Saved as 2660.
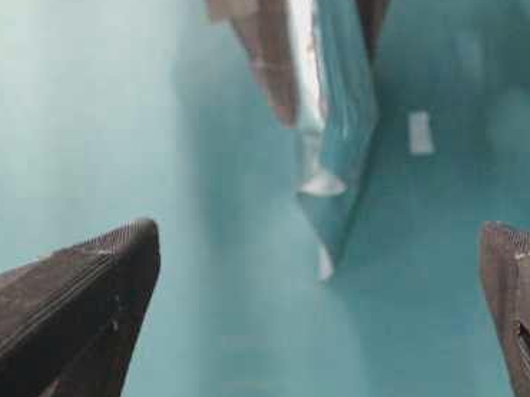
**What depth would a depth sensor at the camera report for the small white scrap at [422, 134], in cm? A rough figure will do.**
Approx. 40 cm.

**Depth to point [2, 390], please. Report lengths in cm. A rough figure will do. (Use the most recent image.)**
Approx. 10 cm.

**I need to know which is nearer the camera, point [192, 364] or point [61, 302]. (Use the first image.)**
Point [61, 302].

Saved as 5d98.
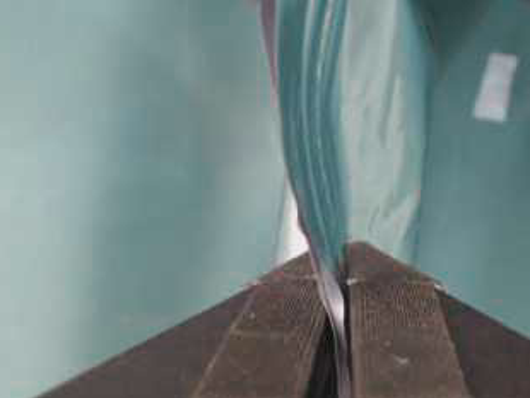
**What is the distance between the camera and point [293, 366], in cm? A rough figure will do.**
Approx. 11 cm.

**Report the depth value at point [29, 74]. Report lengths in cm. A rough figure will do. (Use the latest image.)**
Approx. 29 cm.

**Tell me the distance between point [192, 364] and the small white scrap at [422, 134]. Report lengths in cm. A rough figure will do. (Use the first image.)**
Approx. 14 cm.

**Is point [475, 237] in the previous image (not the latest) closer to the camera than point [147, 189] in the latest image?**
No.

